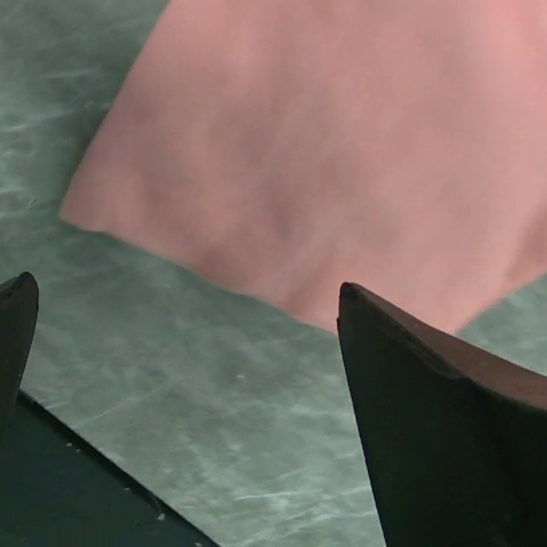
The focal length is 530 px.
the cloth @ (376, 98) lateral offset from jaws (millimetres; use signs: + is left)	-63
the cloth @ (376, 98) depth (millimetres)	179
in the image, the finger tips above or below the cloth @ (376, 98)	below
